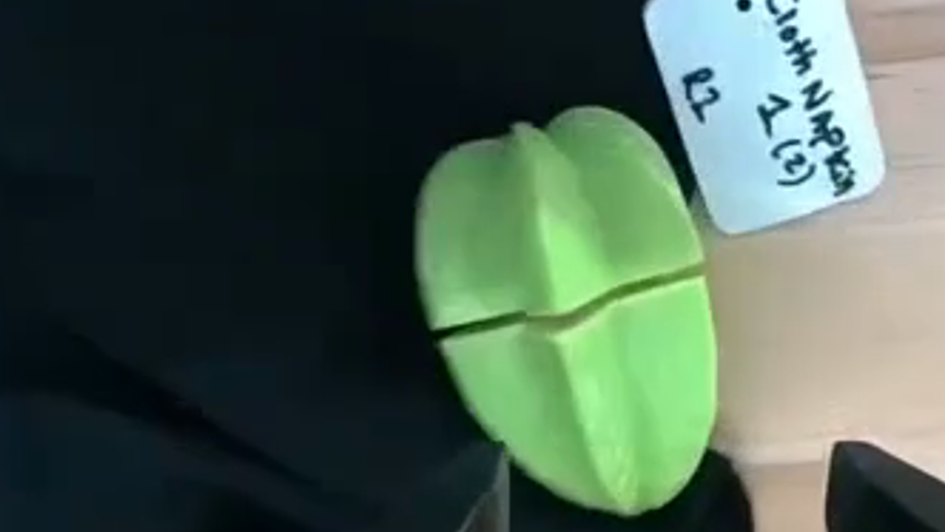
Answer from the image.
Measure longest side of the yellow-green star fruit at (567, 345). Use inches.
About 3.0 in.

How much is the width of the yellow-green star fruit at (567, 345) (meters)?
About 0.050 m.

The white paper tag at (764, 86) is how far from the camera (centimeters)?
About 17.6 cm.

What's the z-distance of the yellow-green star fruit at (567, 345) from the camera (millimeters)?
About 156 mm.

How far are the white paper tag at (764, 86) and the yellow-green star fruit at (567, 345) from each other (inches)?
About 2.5 in.

